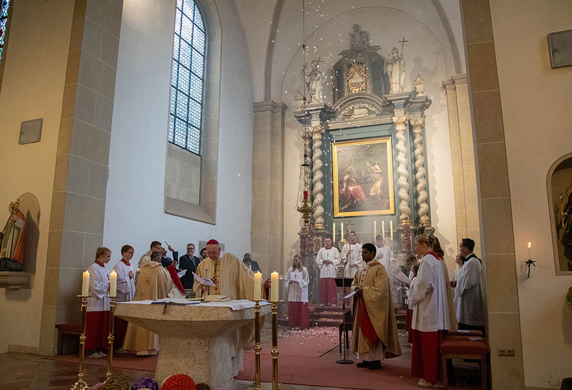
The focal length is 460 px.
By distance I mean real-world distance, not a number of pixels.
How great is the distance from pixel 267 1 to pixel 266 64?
5.66ft

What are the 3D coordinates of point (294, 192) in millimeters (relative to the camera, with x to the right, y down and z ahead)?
(230, -64, 13133)

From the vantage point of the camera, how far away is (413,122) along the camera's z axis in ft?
39.1

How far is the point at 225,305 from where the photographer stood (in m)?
4.07

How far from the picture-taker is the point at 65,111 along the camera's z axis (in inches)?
270

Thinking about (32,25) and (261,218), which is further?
(261,218)

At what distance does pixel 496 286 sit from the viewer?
16.1 feet

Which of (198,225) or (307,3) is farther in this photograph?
(307,3)

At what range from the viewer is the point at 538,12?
5.38 metres

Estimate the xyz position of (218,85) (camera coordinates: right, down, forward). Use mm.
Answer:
(-1693, -2757, 11664)

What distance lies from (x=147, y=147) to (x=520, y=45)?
20.9 ft

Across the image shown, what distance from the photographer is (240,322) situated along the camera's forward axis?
4.32 meters

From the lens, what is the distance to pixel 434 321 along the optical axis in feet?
16.6

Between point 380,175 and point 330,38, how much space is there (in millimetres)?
4497

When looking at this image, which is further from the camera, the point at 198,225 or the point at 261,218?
the point at 261,218

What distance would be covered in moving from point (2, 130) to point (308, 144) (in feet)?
24.7

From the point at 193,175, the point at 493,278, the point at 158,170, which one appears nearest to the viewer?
the point at 493,278

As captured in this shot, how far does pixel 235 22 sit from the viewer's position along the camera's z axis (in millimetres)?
12930

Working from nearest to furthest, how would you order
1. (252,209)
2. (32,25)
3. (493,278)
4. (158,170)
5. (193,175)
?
(493,278), (32,25), (158,170), (193,175), (252,209)

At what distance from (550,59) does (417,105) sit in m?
6.89

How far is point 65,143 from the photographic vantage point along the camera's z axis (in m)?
6.75

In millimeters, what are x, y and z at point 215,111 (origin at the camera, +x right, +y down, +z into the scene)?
(-1753, -2076, 11516)

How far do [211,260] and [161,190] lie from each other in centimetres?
419
